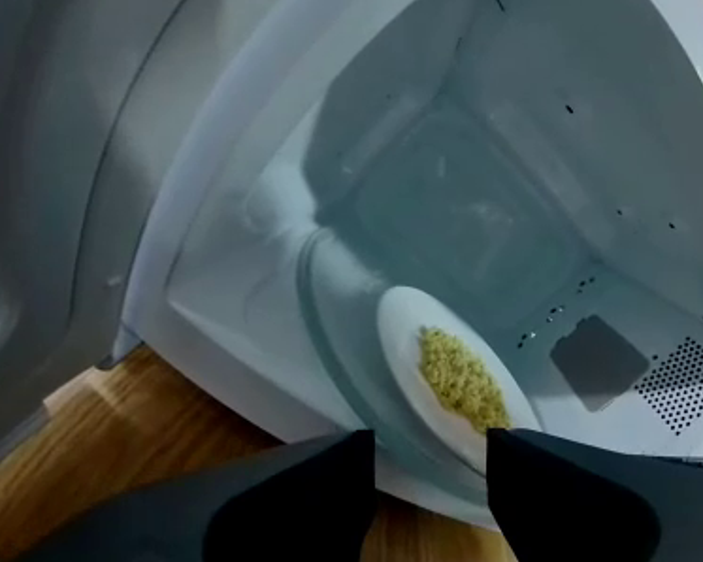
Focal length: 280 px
**Find the depth of the spot at pixel [266, 323]. Roughly is fine. Say it as you would aloud.**
twelve centimetres

**Estimate, in the real 3D scene, the distance from the spot at pixel [319, 270] to the spot at pixel [366, 142]. Roughly is fine. Say it as you would aloud.**
fifteen centimetres

**Work out how far the spot at pixel [602, 272] is from the spot at pixel [204, 404]. Roughly is fine. Say it as you would aloud.**
thirty-eight centimetres

**Compute the depth of the spot at pixel [351, 247] in camera coordinates. Roughly is fine. Say it as you would aloud.**
twenty-five centimetres

**depth from camera for the spot at pixel [602, 272]
Roughly is fine. Say it as you would aloud.**
twenty-five centimetres

**Please determine whether the spot at pixel [319, 270] is closer to the camera than the spot at pixel [204, 404]. Yes or no?**
no

**From where this photo was taken, how far away is the spot at pixel [536, 172]? Roughly is fine. Say it as you would aloud.**
twenty-five centimetres

